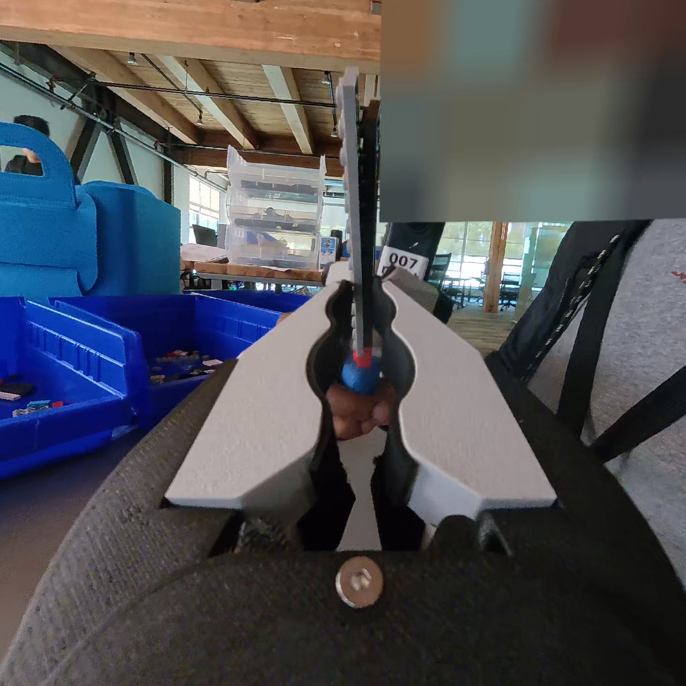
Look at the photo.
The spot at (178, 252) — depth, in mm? 857mm.
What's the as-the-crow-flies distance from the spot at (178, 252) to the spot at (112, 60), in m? 5.888m.
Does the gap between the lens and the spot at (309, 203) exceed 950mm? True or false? True.
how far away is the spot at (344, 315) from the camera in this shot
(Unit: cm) 12.8cm.
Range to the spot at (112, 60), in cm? 486.4cm.
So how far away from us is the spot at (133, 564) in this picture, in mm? 59mm.
